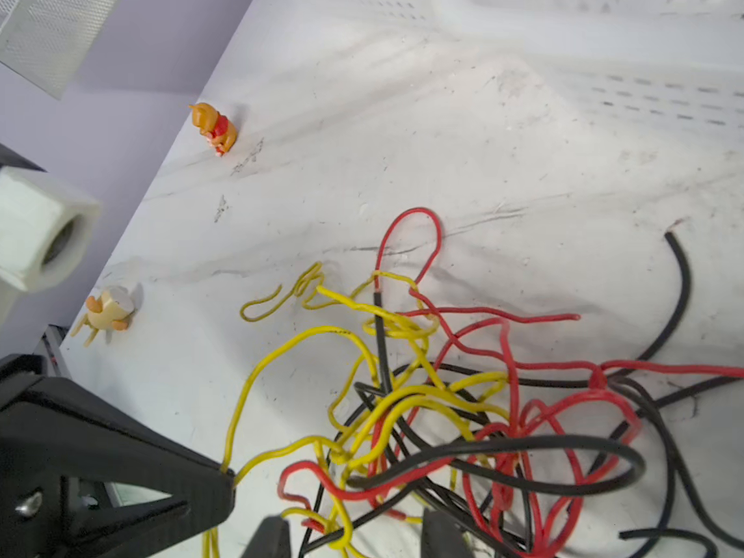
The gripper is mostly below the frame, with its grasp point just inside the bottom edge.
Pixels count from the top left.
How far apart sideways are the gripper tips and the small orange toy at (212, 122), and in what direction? left by 5.1 inches
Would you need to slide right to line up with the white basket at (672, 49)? yes
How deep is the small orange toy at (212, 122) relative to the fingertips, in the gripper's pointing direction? about 15.5 inches
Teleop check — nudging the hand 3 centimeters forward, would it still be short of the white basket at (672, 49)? yes
